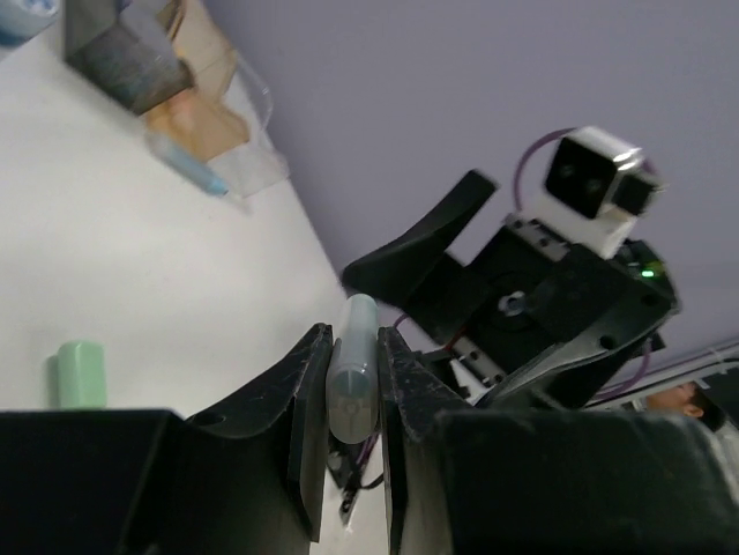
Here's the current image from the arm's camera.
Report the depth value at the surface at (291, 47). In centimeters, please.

75.2

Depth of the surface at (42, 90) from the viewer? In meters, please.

0.326

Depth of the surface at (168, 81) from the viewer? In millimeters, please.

395

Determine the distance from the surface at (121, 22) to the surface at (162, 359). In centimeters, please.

26.1

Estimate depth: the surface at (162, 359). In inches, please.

13.0

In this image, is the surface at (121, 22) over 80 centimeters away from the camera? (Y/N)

N.

